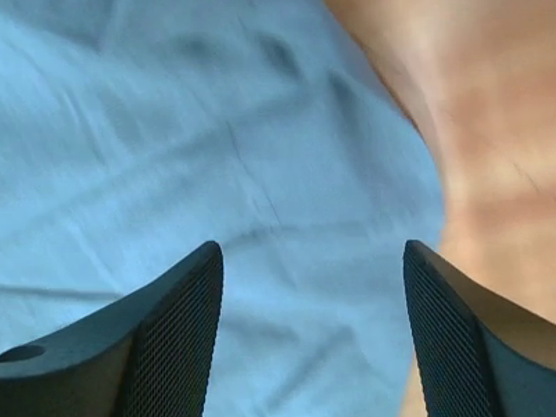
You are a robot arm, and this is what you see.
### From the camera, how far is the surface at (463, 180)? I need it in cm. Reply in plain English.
The distance between the lens and the surface at (463, 180) is 23.0cm.

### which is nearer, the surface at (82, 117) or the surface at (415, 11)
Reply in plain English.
In the comparison between the surface at (82, 117) and the surface at (415, 11), the closer to the camera is the surface at (415, 11).

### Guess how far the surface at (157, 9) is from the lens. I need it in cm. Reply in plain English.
The distance between the camera and the surface at (157, 9) comes out to 21.3cm.

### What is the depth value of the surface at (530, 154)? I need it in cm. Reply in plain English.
Measured from the camera, the surface at (530, 154) is 22.0cm away.

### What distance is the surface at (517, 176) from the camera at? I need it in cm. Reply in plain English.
The surface at (517, 176) has a depth from the camera of 22.5cm.

